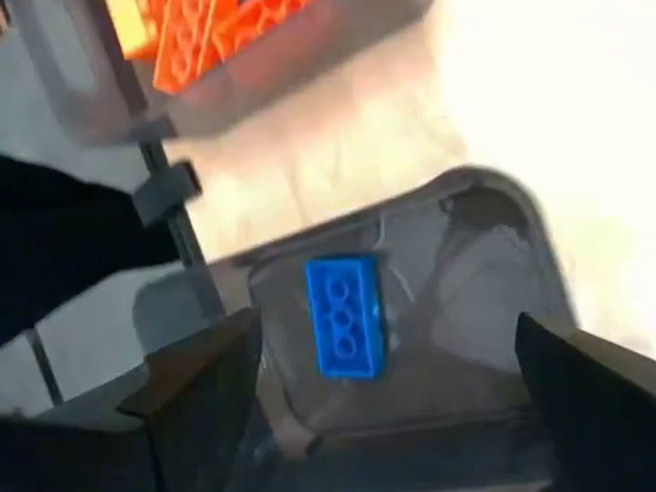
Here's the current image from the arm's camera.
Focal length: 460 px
depth to the spot at (500, 168)	222 mm
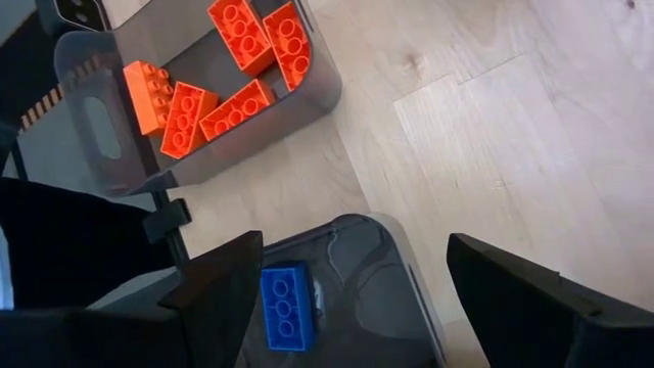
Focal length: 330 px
depth to the spot at (586, 282)	212 mm
